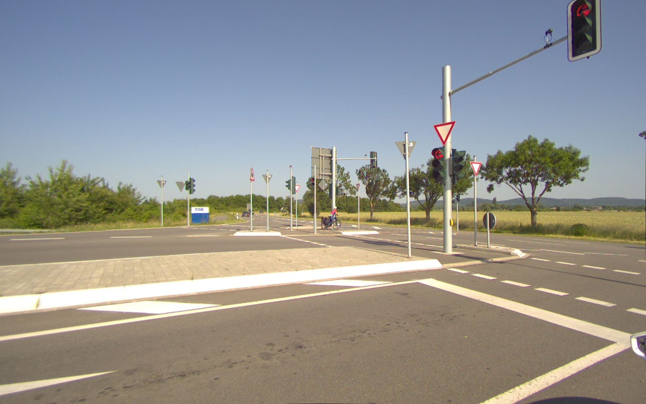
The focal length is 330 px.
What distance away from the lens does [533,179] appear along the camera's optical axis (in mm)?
33492

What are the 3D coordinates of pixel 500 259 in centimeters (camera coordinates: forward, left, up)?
(941, -497, -149)

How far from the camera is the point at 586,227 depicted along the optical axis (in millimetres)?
29391

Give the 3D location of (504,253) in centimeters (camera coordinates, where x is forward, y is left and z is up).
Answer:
(1047, -567, -149)

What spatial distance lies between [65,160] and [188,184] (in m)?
12.5

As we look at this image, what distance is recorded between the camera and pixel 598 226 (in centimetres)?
2883

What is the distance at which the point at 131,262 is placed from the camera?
7.02 metres

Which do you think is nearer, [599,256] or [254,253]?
[254,253]

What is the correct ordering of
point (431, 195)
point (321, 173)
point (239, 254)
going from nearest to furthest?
point (239, 254) → point (321, 173) → point (431, 195)

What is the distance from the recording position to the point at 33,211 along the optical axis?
26.3 metres

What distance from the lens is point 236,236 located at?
14880 millimetres

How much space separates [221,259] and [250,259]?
64cm

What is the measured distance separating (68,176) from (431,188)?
39987 millimetres

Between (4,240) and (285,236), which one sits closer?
(4,240)

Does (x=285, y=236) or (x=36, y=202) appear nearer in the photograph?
(x=285, y=236)

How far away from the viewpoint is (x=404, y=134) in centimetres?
896

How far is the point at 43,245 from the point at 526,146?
36947 mm

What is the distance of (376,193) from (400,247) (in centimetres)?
4754

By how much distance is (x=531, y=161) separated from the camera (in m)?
32.6

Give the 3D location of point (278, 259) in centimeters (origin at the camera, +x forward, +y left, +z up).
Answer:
(784, 112, -124)

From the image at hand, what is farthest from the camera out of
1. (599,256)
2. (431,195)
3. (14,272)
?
(431,195)

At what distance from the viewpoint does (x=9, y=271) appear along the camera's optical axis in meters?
5.81

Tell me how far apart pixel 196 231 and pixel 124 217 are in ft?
73.3
